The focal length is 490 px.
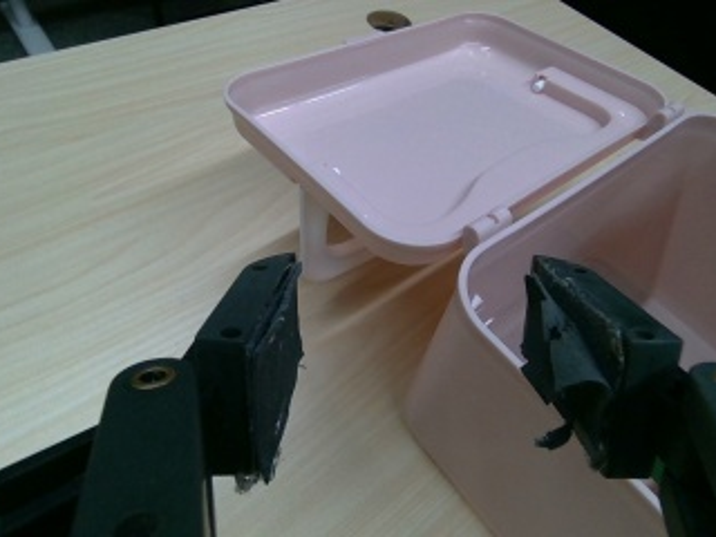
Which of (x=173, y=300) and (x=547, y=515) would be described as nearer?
(x=547, y=515)

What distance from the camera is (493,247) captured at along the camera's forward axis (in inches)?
7.22

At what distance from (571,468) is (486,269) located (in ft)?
0.26

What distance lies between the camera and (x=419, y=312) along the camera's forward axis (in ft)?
1.02

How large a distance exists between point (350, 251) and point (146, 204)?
146 mm

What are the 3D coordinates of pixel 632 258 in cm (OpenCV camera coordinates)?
(18.9, -0.7, 32.7)

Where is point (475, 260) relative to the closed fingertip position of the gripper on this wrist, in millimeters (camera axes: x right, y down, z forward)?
(29, -9, 64)

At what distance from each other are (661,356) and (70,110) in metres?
0.43

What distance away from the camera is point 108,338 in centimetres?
27.3

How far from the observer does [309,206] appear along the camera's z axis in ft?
0.80

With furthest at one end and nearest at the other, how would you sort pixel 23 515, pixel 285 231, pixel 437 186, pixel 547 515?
pixel 285 231 > pixel 437 186 > pixel 547 515 > pixel 23 515

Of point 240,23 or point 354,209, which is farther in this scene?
point 240,23

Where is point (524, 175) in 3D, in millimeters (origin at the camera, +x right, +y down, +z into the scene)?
(81, -45, 232)

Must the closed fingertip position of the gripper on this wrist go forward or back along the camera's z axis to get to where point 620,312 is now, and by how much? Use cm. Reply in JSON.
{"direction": "back", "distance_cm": 3.2}

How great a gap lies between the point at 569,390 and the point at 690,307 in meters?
0.30

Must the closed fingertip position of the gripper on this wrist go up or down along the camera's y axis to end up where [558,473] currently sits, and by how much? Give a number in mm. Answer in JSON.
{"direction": "down", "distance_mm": 64}

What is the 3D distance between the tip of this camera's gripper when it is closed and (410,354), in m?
0.19

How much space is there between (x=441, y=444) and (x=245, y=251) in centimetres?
17.3

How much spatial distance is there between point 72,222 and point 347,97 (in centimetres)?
19.4

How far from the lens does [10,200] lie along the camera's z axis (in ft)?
1.05

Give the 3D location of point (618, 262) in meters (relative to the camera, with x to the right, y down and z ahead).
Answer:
(0.182, -0.004, 0.332)

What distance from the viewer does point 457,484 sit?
0.794ft

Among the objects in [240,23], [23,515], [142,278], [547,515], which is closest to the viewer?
[23,515]

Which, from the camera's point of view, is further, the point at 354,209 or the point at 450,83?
the point at 450,83

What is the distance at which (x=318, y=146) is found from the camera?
0.841 ft

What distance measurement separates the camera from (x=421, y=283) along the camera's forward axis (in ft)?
1.06

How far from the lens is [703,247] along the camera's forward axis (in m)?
0.29
